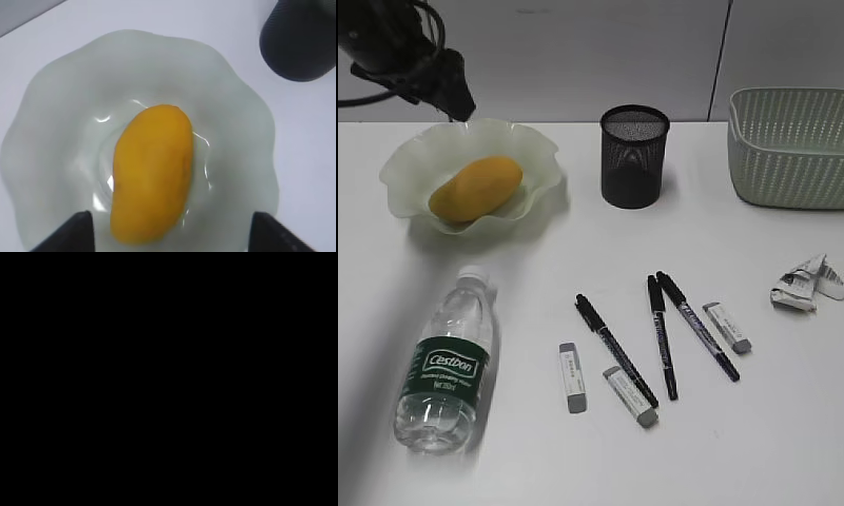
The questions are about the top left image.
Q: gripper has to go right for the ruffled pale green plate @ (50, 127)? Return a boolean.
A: False
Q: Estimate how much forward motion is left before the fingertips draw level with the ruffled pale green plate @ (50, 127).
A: 15.8 centimetres
